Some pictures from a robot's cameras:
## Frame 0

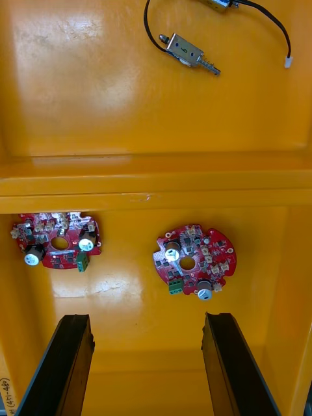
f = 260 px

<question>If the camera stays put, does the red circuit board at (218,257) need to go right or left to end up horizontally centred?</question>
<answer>left</answer>
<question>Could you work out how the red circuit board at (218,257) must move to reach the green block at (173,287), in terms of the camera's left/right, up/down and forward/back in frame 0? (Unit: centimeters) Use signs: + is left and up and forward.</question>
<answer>[4.7, -3.7, 1.4]</answer>
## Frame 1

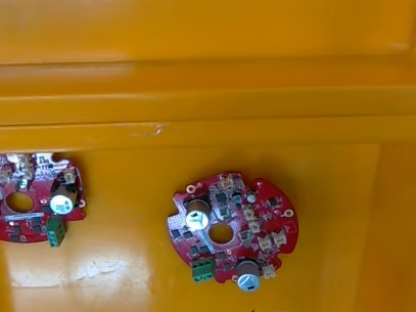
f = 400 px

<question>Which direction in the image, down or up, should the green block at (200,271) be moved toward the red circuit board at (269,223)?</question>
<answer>up</answer>
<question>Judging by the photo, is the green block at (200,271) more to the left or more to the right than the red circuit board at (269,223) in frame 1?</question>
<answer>left</answer>
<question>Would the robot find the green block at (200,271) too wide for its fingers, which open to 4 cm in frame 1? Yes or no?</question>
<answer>no</answer>
